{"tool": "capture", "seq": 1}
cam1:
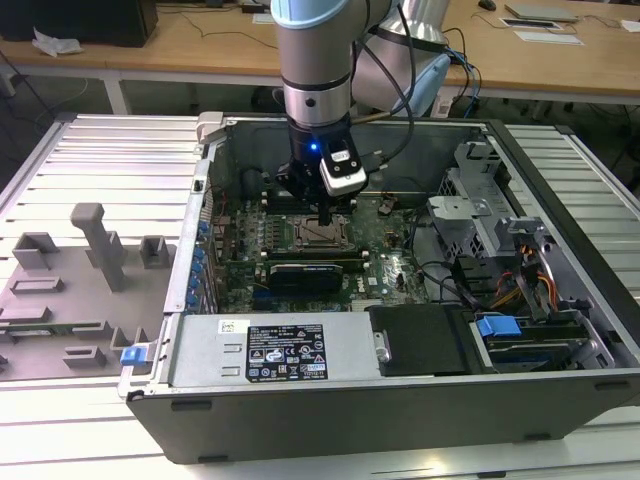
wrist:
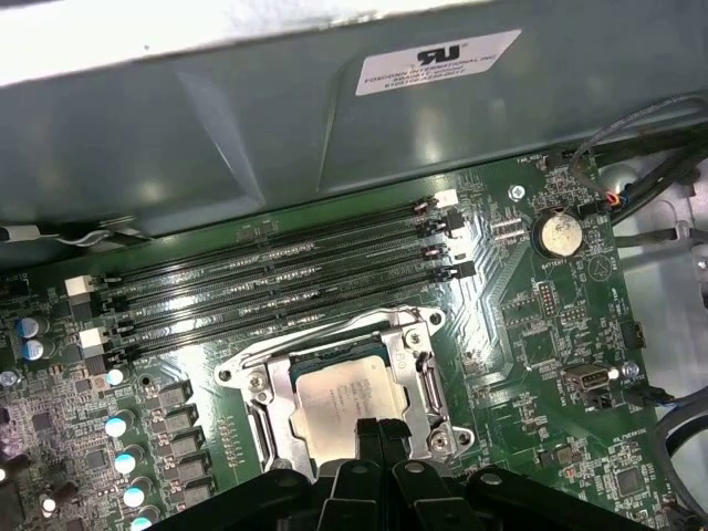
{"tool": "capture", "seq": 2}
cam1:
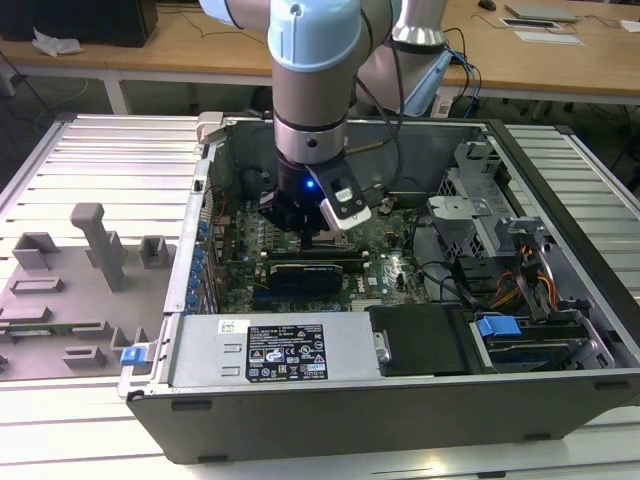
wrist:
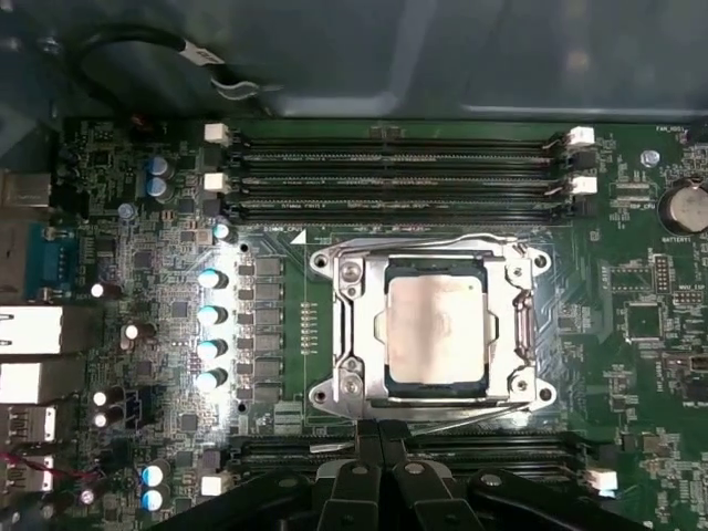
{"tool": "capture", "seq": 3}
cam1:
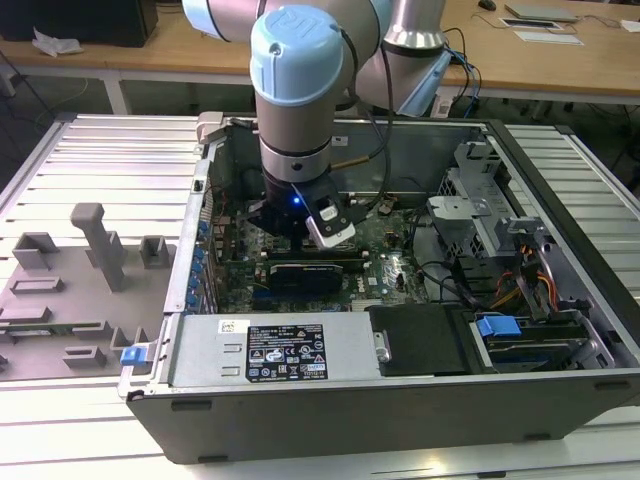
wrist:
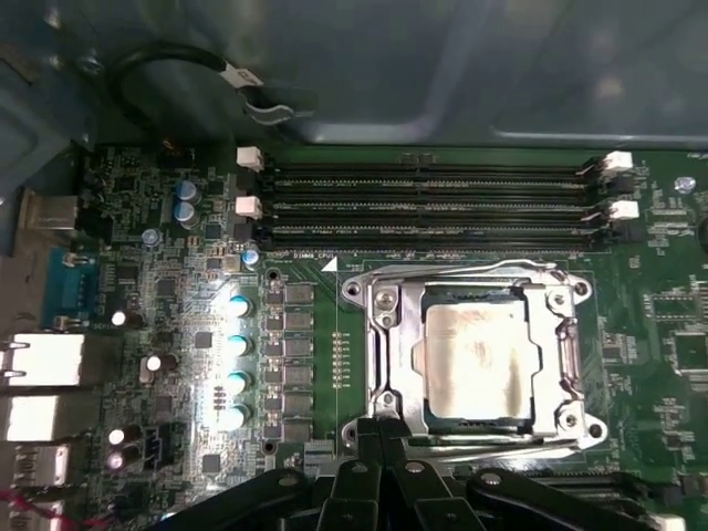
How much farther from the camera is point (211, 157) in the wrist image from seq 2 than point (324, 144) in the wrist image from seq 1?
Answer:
0.052 meters
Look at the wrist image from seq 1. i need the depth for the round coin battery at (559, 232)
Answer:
0.199 meters
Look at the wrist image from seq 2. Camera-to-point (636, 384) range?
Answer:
0.186 meters
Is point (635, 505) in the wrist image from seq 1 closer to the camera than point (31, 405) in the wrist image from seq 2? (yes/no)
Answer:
No
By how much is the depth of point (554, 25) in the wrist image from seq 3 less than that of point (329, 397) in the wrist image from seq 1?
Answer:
0.059 meters
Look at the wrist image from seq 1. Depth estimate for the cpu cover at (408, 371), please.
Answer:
0.188 meters
